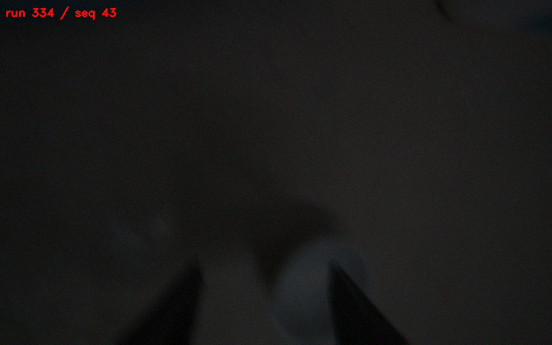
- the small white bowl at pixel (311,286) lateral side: right
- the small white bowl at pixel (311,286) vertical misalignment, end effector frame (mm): 32 down
